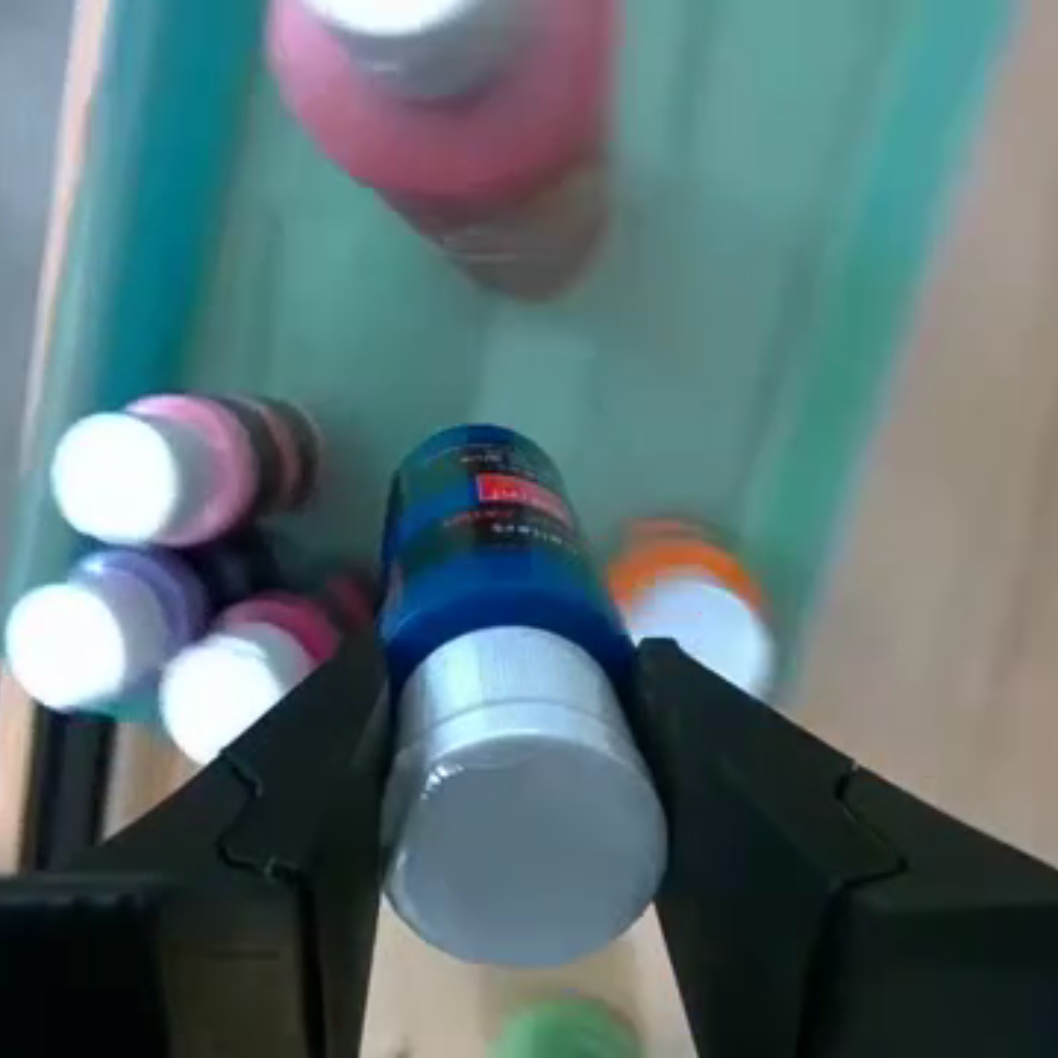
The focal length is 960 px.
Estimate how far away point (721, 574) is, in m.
0.194
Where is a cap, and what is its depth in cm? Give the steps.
Position in the image: (527, 833)
Endpoints: (526, 630), (526, 965)
Size in pixels = 965 - 630 = 335 px
Actual size: about 3.1 cm
Distance = focal length * actual size / size in pixels = 960 * 3.1 / 335 = 8.9 cm
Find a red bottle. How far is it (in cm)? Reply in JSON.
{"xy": [442, 89], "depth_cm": 12.3}
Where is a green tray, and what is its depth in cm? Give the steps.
Position in the image: (692, 380)
Endpoints: (69, 254), (900, 336)
Size in pixels = sqrt((900 - 69)^2 + (336 - 254)^2) = 835 px
Actual size: about 21.6 cm
Distance = focal length * actual size / size in pixels = 960 * 21.6 / 835 = 24.8 cm
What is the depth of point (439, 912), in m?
0.085
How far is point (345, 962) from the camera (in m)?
0.080
